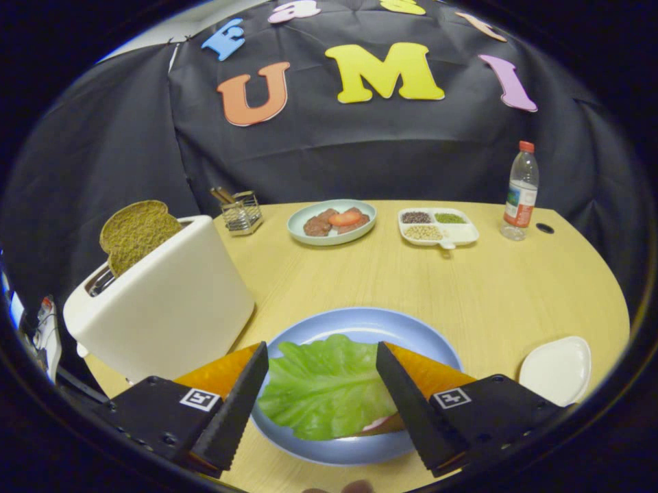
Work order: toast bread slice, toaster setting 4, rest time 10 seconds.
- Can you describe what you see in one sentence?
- My gripper is over a blue plate with a green leaf on it, on a wooden table that also holds a white toaster, dishes of food and a bottle, with colorful letters on a black cloth behind.
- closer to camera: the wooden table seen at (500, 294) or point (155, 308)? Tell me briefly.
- That's point (155, 308).
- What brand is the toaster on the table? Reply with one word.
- Unknown
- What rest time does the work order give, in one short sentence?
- The rest time is 10 seconds.
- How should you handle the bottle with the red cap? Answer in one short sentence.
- I should grip it gently around the middle and keep it upright.
